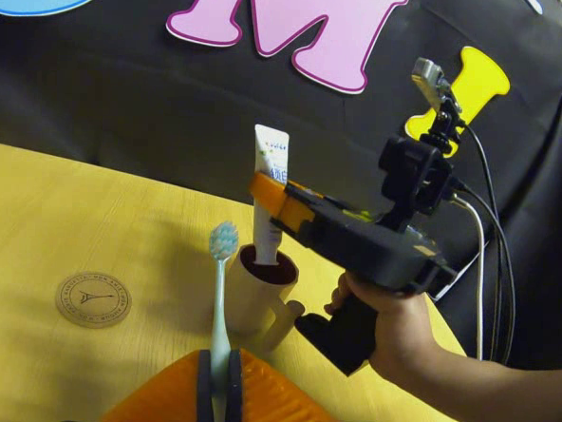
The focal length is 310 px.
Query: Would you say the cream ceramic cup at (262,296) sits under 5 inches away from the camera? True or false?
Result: False
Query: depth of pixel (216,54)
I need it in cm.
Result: Around 43.4 centimetres.
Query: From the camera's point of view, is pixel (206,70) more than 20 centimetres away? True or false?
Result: True
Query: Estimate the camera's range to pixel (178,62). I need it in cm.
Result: About 42.7 centimetres from the camera.
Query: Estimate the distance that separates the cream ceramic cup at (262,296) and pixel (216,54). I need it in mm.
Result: Close to 422 millimetres.
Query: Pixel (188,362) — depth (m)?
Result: That's 0.114 metres.
